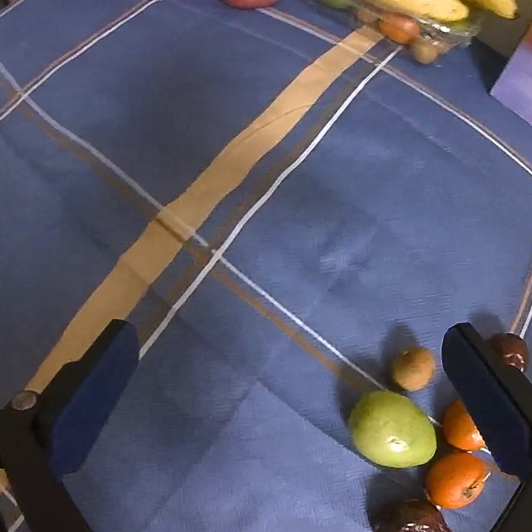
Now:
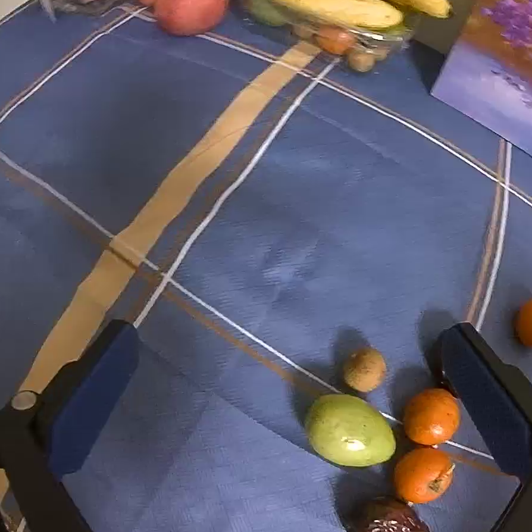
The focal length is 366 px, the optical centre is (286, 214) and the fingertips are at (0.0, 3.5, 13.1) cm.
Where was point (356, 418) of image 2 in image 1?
[403, 418]
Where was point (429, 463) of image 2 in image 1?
[467, 469]
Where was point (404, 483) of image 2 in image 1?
[438, 487]
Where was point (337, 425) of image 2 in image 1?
[385, 424]
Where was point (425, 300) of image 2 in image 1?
[475, 303]
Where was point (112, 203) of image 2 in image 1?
[162, 172]
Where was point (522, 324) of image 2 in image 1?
out of view
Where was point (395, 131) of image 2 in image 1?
[455, 127]
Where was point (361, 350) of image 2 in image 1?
[412, 348]
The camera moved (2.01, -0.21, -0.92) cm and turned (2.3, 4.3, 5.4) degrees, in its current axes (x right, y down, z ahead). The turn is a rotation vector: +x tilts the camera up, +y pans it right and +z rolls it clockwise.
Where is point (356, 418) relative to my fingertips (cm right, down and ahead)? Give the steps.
Same point in image 1: (403, 418)
Lens distortion: too large to triangulate
Estimated depth ≈ 16.1 cm
Right of the camera ≈ 3.5 cm
Down from the camera ≈ 10.3 cm
From the fingertips = (right, down, depth) - fingertips = (3.5, 10.3, 16.1) - (0.0, 3.5, 13.1) = (3.5, 6.8, 3.0) cm
Would the fingertips close on that exact spot? no
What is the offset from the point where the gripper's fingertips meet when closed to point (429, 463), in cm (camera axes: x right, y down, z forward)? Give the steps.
Same point in image 1: (467, 469)
Lens distortion: too large to triangulate
Estimated depth ≈ 15.5 cm
Right of the camera ≈ 7.8 cm
Down from the camera ≈ 13.7 cm
From the fingertips = (right, down, depth) - fingertips = (7.8, 13.7, 15.5) - (0.0, 3.5, 13.1) = (7.8, 10.2, 2.4) cm
Would the fingertips close on that exact spot? no
